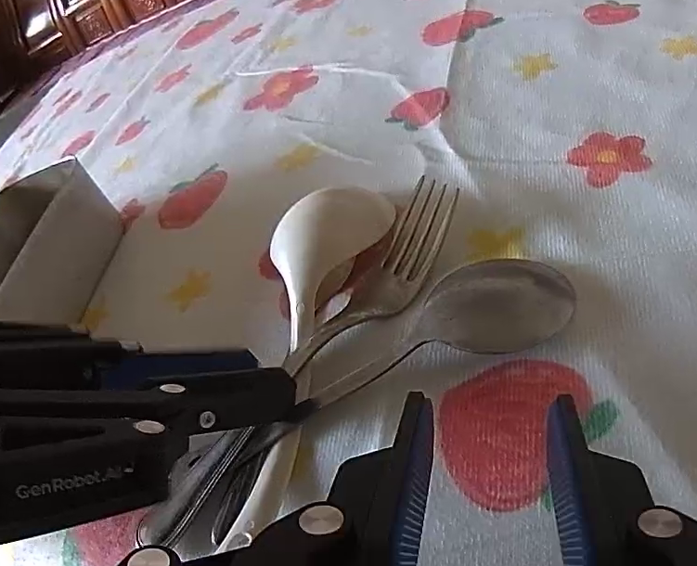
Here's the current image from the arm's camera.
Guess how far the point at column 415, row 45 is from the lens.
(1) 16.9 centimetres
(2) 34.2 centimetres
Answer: (2)
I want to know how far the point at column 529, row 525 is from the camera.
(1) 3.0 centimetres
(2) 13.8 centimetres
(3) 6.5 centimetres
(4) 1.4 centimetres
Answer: (2)
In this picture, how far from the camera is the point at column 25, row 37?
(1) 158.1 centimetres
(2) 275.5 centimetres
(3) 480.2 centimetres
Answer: (1)
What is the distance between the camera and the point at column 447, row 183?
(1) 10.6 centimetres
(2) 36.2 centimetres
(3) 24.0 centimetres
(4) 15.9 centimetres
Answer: (3)
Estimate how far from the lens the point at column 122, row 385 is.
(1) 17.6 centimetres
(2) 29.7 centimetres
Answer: (1)
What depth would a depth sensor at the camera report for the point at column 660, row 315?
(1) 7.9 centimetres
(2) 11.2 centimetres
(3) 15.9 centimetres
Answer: (3)
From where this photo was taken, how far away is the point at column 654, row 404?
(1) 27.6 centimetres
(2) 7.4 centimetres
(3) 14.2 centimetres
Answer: (3)
